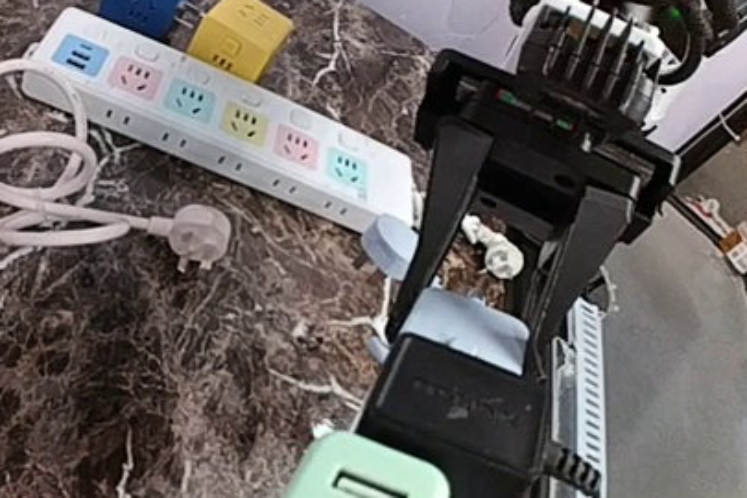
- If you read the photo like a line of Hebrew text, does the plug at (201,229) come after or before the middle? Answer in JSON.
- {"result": "after"}
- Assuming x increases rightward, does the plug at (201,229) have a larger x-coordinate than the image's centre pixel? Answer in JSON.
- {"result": "no"}
